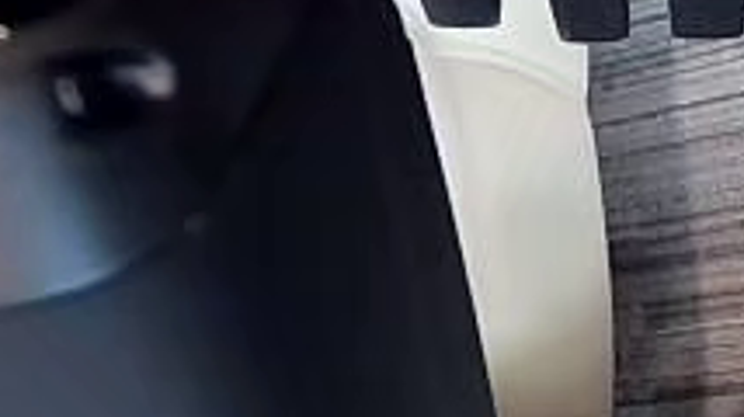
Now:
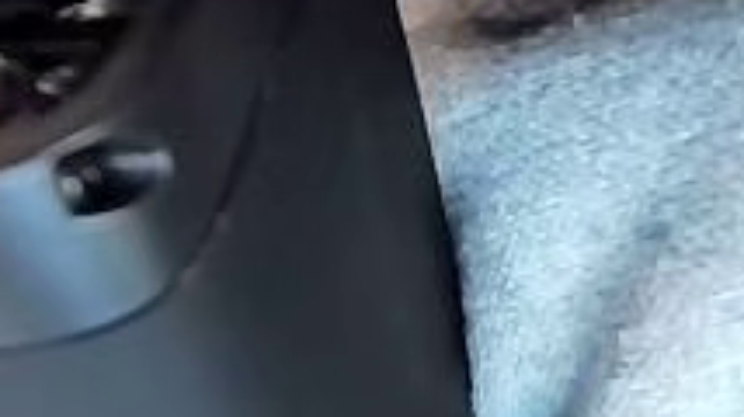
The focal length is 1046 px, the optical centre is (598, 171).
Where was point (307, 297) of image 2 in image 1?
on the gripper
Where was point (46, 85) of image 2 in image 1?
on the gripper
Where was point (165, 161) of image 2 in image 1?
on the gripper
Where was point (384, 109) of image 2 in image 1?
on the gripper
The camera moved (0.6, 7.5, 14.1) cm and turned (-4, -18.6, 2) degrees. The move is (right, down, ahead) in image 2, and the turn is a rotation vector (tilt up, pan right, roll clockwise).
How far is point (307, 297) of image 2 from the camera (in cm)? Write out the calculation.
In image 1: it moves with the camera, so can't triangulate
Depth by eye ≈ 6.1 cm
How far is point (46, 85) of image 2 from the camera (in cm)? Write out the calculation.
In image 1: it moves with the camera, so can't triangulate
Depth by eye ≈ 4.9 cm
